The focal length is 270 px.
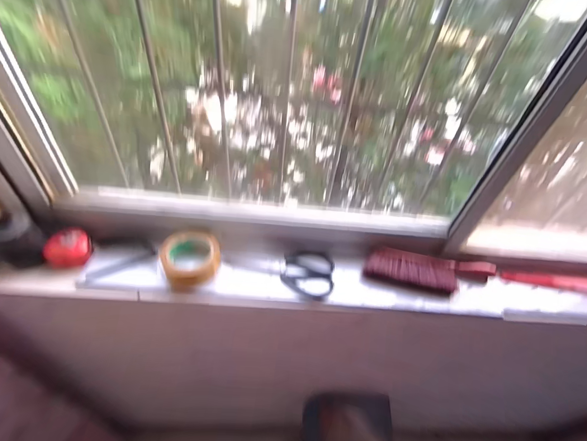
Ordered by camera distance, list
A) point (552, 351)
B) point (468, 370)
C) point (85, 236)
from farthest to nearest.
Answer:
point (468, 370), point (552, 351), point (85, 236)

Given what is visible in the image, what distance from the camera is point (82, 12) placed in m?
1.152

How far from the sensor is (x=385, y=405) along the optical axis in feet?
2.722

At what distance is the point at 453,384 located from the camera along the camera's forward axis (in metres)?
1.279

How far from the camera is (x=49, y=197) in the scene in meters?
0.517

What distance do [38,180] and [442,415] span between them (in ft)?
5.533

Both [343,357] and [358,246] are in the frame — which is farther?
[343,357]

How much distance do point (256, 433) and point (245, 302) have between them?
898 mm

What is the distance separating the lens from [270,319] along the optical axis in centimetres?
122.4

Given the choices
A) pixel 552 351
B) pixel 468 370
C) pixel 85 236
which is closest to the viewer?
pixel 85 236

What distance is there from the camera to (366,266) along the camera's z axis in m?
0.547

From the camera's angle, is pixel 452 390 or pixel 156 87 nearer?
pixel 156 87

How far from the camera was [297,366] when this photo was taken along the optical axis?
121.2 centimetres

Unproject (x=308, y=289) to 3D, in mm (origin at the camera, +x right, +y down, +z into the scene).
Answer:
(28, 130, 516)

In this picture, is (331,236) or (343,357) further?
(343,357)

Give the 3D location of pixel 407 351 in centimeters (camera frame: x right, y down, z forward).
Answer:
(55.3, 63.0, 132.3)

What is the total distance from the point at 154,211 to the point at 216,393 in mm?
906

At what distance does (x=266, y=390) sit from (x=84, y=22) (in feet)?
5.589

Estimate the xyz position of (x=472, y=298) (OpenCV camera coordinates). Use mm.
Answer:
(828, 361, 1264)

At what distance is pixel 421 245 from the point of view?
22.56 inches

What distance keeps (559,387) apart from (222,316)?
4.535 feet

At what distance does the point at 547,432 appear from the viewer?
111.2 centimetres

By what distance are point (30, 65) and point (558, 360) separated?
220.5cm
